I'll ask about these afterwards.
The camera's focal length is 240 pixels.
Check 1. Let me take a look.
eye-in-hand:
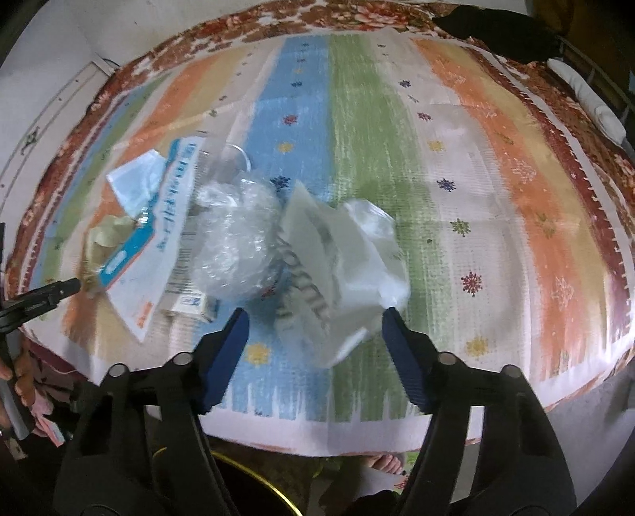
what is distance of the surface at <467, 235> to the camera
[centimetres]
21.1
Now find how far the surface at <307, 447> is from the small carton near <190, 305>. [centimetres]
15.8
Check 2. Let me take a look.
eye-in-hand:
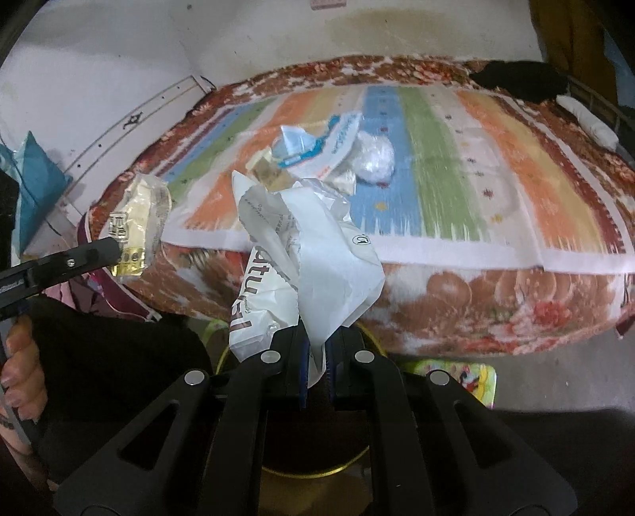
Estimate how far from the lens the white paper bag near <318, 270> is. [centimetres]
9.8
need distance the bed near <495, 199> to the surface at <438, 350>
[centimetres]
34.7
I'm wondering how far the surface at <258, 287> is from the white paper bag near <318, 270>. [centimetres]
6.4
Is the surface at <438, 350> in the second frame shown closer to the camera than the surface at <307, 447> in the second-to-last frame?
No.
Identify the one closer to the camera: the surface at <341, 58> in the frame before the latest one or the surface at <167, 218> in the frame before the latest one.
surface at <167, 218> in the frame before the latest one
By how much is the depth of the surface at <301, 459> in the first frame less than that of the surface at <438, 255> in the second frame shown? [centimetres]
13.1
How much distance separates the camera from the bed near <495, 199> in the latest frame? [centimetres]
32.0
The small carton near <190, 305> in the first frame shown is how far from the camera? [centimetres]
18.3
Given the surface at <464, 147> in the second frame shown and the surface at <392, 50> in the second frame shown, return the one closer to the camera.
surface at <464, 147> in the second frame shown
